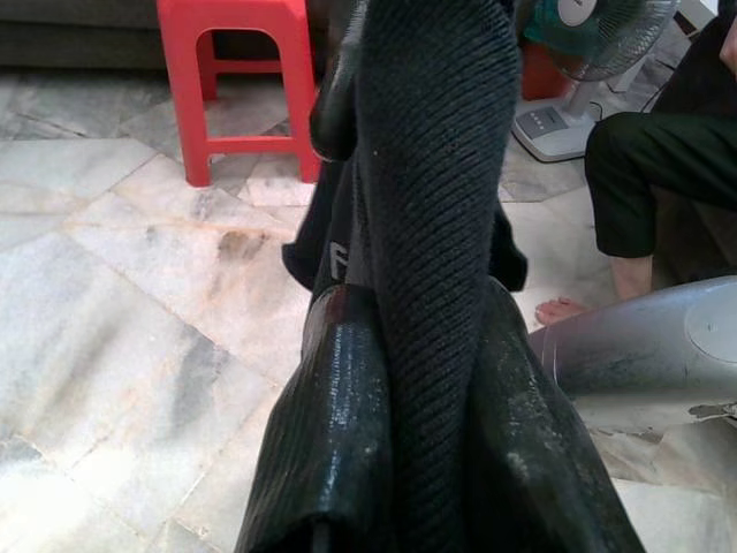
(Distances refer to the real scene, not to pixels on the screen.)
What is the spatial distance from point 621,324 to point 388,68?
0.308 m

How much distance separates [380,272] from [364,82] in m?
0.027

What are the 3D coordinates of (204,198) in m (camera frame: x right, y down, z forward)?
(-0.397, -0.182, 1.089)

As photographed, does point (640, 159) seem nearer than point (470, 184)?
No

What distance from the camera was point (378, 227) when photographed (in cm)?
6.5

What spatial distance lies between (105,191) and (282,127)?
48.0 cm

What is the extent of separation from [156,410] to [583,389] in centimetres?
74.8

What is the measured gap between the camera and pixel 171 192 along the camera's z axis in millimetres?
1089

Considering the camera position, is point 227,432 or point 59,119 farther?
point 59,119

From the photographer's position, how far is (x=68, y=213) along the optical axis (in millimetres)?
1026

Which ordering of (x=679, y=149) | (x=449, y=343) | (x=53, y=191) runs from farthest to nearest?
(x=53, y=191)
(x=679, y=149)
(x=449, y=343)

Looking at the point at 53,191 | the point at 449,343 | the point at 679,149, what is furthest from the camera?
the point at 53,191

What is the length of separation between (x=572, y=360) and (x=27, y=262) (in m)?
1.067

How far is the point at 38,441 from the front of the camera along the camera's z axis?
77.9cm

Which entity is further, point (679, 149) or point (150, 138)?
point (150, 138)

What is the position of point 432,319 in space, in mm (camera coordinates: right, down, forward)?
(8, 6, 61)

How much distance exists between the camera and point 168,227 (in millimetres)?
1034

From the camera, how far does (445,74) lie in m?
0.060

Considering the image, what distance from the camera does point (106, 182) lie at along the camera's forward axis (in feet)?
3.560

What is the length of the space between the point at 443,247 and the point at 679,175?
897 millimetres

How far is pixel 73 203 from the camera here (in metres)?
1.043

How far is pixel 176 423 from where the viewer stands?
816 mm

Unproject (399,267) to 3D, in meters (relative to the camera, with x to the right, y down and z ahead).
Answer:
(0.004, -0.001, 0.063)
